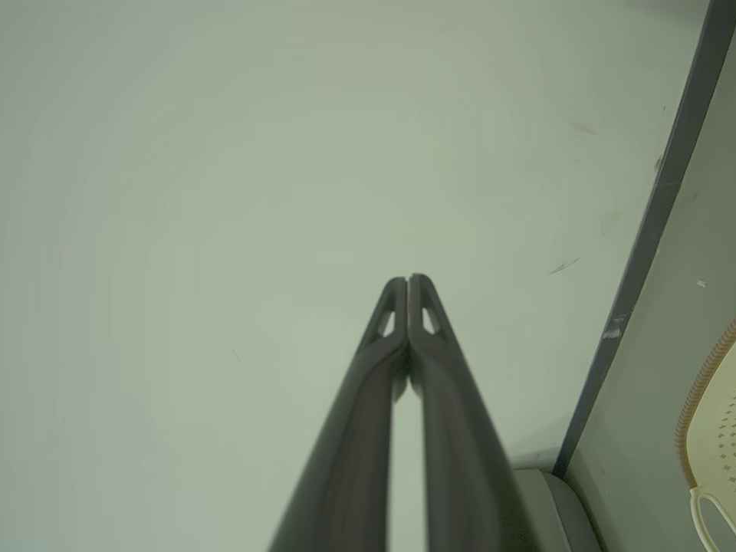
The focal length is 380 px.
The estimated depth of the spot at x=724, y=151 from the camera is 44.7cm.
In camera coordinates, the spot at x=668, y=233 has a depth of 56.4cm.
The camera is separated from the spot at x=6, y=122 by 44.4cm.
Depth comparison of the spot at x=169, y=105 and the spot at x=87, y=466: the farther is the spot at x=87, y=466.
